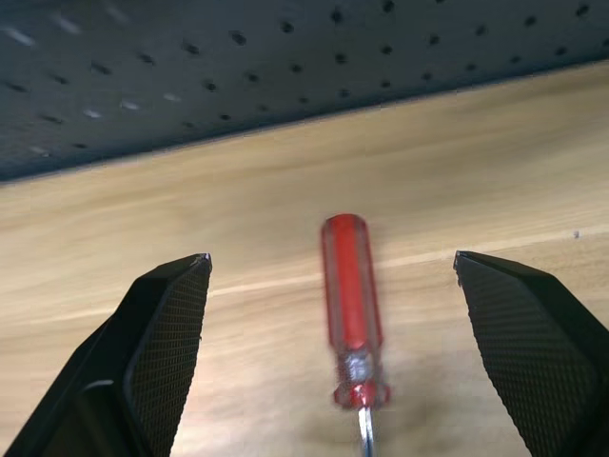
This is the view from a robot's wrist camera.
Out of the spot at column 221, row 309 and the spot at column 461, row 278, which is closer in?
the spot at column 461, row 278
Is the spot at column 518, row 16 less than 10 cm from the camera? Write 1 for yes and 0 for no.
0
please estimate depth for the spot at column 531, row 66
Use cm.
21.1 cm
